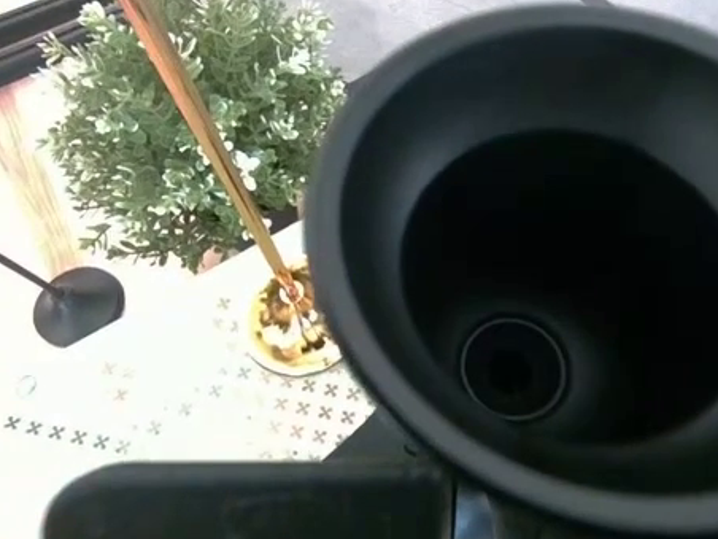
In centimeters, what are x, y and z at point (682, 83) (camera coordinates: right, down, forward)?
(4.1, -2.4, 6.1)

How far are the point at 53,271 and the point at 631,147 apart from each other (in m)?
0.485

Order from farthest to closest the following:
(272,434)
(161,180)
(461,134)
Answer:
1. (161,180)
2. (272,434)
3. (461,134)

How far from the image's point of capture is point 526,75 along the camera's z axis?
0.220 feet

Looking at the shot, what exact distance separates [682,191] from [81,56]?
0.925 feet

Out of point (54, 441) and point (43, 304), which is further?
point (43, 304)

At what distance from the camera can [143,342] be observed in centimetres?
27.6

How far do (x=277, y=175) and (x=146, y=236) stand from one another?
0.260 ft

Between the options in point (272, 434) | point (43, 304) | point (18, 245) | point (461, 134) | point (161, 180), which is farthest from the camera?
point (18, 245)

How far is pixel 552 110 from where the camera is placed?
0.072 metres

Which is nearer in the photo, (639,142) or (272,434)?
(639,142)

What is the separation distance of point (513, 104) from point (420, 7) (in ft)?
6.385

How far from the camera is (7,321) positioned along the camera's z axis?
1.449 feet

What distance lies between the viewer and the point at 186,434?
0.836ft

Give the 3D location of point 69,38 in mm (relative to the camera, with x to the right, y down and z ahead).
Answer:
(-294, -236, 563)

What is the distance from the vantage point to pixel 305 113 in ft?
1.052

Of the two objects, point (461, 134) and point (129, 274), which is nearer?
point (461, 134)

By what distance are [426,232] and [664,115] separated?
38 mm

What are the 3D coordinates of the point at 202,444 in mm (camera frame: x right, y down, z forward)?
(-73, 82, 252)

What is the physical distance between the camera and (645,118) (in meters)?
0.068

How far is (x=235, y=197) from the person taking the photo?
0.174 metres

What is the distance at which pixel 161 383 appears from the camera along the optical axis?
266mm

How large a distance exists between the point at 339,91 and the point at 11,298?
1.054 ft
